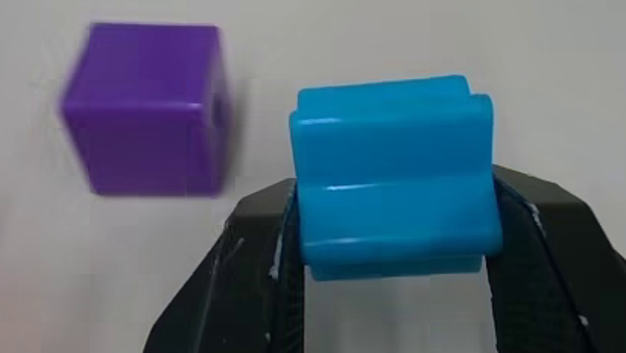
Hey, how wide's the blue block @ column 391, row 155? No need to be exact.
That'd be about 3 centimetres.
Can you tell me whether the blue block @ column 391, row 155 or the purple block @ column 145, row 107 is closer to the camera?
The blue block is nearer.
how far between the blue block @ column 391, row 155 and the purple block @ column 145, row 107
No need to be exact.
Just about 5 centimetres.
